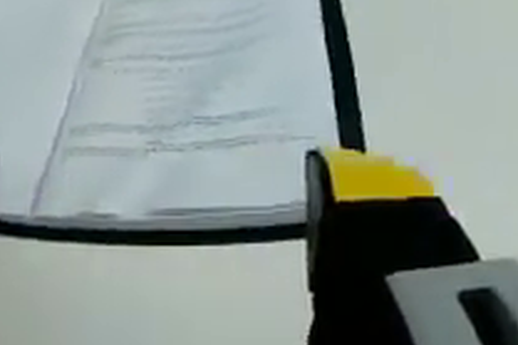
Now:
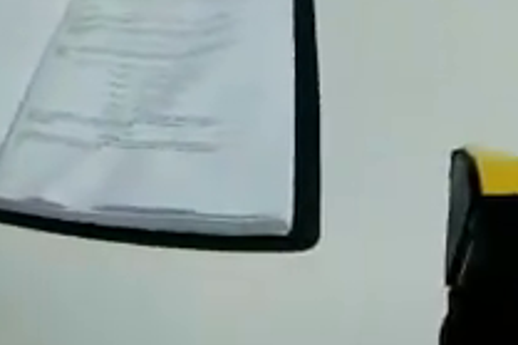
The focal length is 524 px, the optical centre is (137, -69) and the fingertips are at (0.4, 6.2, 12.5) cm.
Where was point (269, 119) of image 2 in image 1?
[309, 106]
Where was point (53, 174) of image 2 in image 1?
[102, 186]
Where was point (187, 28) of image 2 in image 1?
[217, 26]
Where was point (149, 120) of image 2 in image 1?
[192, 121]
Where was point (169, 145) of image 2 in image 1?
[215, 143]
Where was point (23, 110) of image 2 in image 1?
[65, 126]
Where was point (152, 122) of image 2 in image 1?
[195, 123]
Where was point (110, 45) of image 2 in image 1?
[144, 51]
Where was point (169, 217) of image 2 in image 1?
[224, 214]
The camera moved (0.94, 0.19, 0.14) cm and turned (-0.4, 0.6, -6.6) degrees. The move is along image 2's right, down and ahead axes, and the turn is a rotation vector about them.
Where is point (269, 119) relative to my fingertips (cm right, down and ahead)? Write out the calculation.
Match in image 1: (309, 106)
Lens distortion: too large to triangulate
Depth ≈ 29.1 cm
Right of the camera ≈ 7.9 cm
Down from the camera ≈ 11.2 cm
From the fingertips = (right, down, depth) - fingertips = (7.9, 11.2, 29.1) - (0.4, 6.2, 12.5) = (7.5, 5.0, 16.6) cm
Would the fingertips close on that exact spot? no
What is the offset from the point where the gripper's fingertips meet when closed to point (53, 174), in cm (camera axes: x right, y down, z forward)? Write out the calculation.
Match in image 1: (102, 186)
Lens distortion: too large to triangulate
Depth ≈ 28.7 cm
Right of the camera ≈ -5.0 cm
Down from the camera ≈ 14.5 cm
From the fingertips = (right, down, depth) - fingertips = (-5.0, 14.5, 28.7) - (0.4, 6.2, 12.5) = (-5.4, 8.3, 16.2) cm
Would the fingertips close on that exact spot? no
